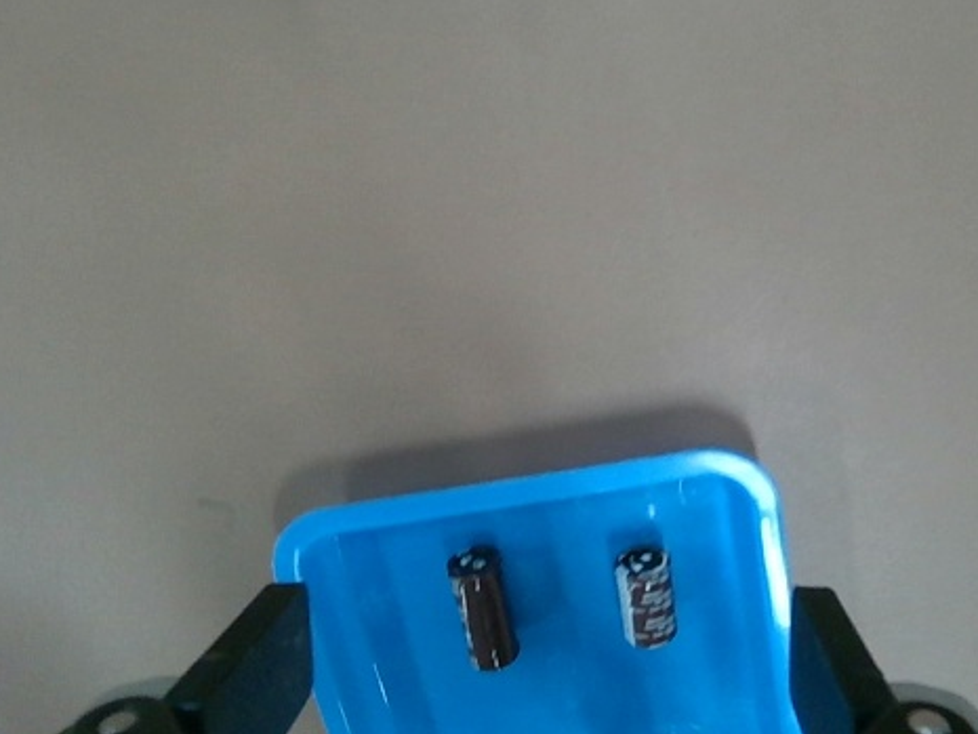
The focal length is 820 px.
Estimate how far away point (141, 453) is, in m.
0.433
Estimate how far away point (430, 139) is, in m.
0.386
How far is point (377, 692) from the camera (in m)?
0.470
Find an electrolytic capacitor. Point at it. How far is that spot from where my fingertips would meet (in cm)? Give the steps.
Where the fingertips would meet: at (550, 630), depth ≈ 16.4 cm
Electrolytic capacitor: at (476, 571), depth ≈ 42.4 cm
Forward = object depth − fingertip depth = 42.4 − 16.4 = 26.0 cm
Right of the fingertips ≈ -5.5 cm
Down from the fingertips ≈ 6.7 cm
Distance = √(forward² + right² + down²) = √(26.0² + (-5.5)² + 6.7²) = 27.4 cm
